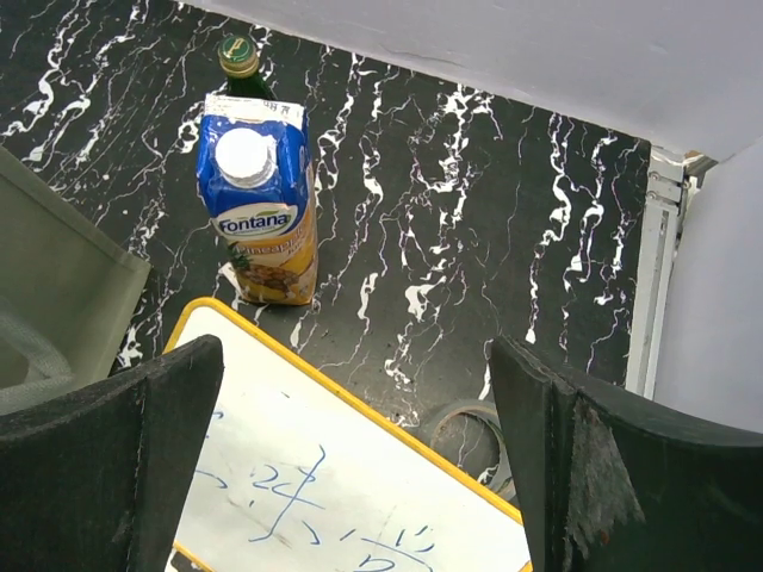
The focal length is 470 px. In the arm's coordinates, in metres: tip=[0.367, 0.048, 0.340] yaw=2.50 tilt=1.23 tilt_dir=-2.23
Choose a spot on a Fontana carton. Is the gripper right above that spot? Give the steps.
Fontana carton: pixel (262, 203)
Spot straight below the gripper: (347, 404)
Gap right in the picture: about -0.054 m
Gap up in the picture: about 0.109 m
Picture right, in the arm's axes = (cos(yaw), sin(yaw)) = (cos(2.50), sin(2.50)) = (-0.801, 0.598)
Picture up, in the arm's axes = (-sin(yaw), cos(yaw)) = (-0.598, -0.801)
Move = gap right * picture right + gap up * picture up = -0.054 * (-0.801, 0.598) + 0.109 * (-0.598, -0.801) = (-0.022, -0.120) m
Target = tip + move = (0.367, 0.048) + (-0.022, -0.120) = (0.345, -0.072) m
Length of the move = sqrt((-0.022)^2 + (-0.120)^2) = 0.122 m
Lined up (within 0.02 m)? 0.122 >= 0.02, so no
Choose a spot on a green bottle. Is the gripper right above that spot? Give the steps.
Green bottle: pixel (239, 60)
Spot straight below the gripper: (347, 404)
Gap right in the picture: about -0.085 m
Gap up in the picture: about 0.241 m
Picture right, in the arm's axes = (cos(yaw), sin(yaw)) = (cos(2.50), sin(2.50)) = (-0.801, 0.598)
Picture up, in the arm's axes = (-sin(yaw), cos(yaw)) = (-0.598, -0.801)
Move = gap right * picture right + gap up * picture up = -0.085 * (-0.801, 0.598) + 0.241 * (-0.598, -0.801) = (-0.076, -0.244) m
Target = tip + move = (0.367, 0.048) + (-0.076, -0.244) = (0.291, -0.196) m
Length of the move = sqrt((-0.076)^2 + (-0.244)^2) = 0.256 m
Lined up (within 0.02 m)? 0.256 >= 0.02, so no
